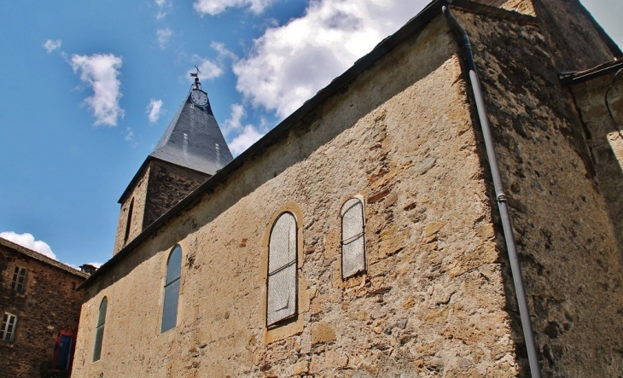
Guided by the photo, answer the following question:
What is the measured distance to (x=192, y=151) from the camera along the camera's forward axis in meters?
18.8

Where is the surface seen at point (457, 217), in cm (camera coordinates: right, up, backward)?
(119, -23, -413)

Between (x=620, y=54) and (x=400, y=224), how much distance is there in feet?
22.3

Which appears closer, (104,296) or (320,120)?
(320,120)

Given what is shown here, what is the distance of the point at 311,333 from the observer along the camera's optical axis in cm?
525

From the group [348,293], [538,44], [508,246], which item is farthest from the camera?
[538,44]

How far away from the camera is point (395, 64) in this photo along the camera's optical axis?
5.32 meters

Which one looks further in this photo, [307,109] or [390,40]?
[307,109]

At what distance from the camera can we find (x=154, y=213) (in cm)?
1631

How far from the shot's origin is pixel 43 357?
1766cm

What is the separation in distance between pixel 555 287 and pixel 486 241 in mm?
847

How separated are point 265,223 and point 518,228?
333cm

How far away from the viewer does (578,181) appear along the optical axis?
17.0 ft

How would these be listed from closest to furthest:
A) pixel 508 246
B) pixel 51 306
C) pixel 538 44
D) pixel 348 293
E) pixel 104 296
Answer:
1. pixel 508 246
2. pixel 348 293
3. pixel 538 44
4. pixel 104 296
5. pixel 51 306

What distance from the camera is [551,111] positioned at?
17.8ft

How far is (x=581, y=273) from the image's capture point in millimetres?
4523

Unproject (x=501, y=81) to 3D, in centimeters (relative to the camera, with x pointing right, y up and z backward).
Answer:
(186, 105, -496)

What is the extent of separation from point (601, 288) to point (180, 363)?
546 cm

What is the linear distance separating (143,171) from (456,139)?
49.0 ft

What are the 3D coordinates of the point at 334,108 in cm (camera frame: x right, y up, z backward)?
(27, 95, -602)

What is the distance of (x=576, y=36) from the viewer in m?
7.52

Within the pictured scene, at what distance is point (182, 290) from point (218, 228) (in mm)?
1192
